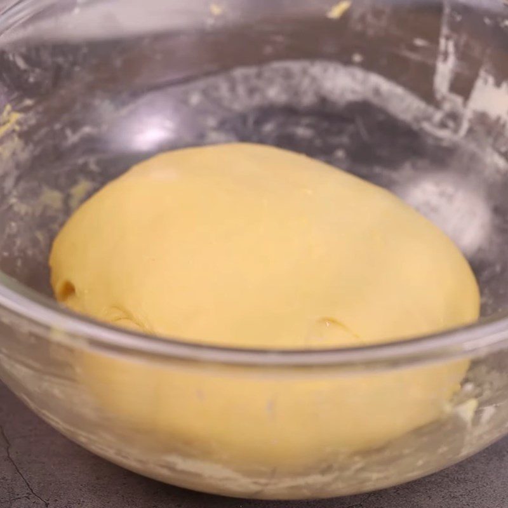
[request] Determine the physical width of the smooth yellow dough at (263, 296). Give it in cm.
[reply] Roughly 16.5 cm
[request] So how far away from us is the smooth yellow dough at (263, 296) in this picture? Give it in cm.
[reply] Roughly 39.4 cm
